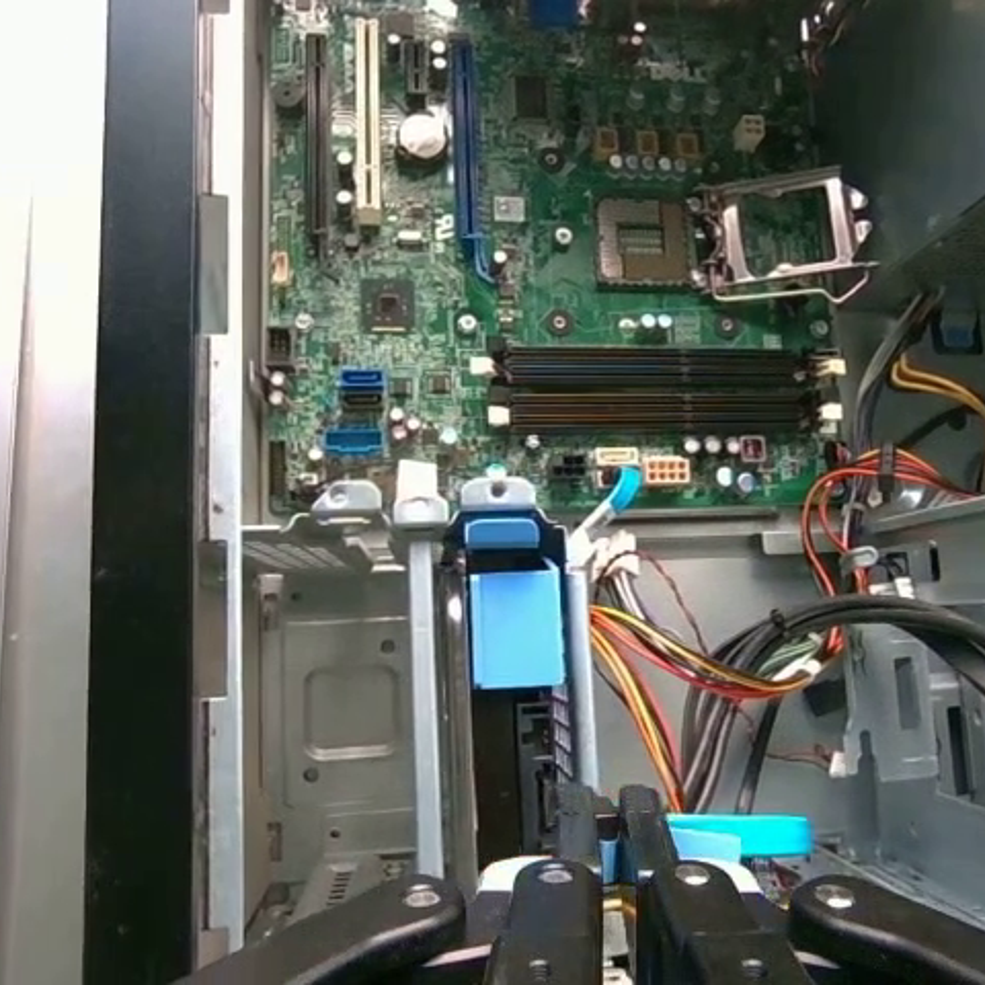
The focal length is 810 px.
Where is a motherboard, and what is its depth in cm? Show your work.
Position in the image: (503, 200)
Edge pixels: (269, 255), (828, 255)
Size in the image = 828 - 269 = 559 px
Real size ≈ 24.2 cm
Depth = focal length · real size / size in the image = 810 · 24.2 / 559 = 35.1 cm
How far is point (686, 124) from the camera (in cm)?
36.9
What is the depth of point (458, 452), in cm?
33.0
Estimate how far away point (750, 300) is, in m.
0.359
